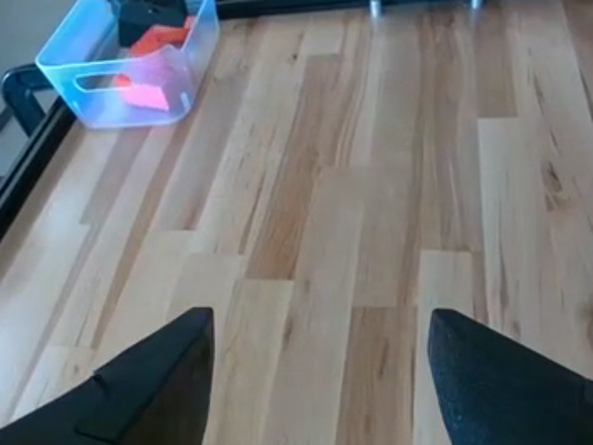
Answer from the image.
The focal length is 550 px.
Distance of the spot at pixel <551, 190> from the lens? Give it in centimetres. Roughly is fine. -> 41 cm
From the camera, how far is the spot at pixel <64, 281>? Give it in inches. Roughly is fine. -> 17 in
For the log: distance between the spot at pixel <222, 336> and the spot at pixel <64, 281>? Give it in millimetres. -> 152 mm
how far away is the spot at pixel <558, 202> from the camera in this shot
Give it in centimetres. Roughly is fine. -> 40 cm
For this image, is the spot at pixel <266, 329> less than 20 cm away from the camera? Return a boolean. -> false
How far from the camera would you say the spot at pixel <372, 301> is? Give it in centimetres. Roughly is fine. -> 37 cm
